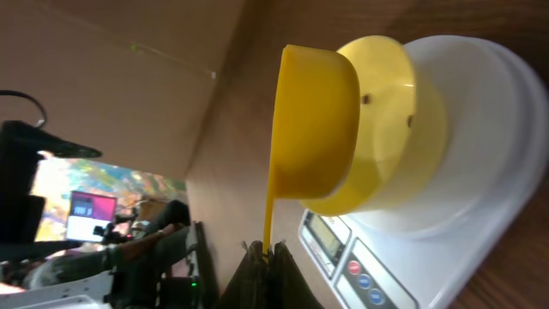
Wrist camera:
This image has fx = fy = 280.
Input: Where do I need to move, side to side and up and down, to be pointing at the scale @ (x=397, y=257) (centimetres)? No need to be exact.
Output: right: 9 / down: 7
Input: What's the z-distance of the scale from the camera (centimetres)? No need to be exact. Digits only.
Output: 19
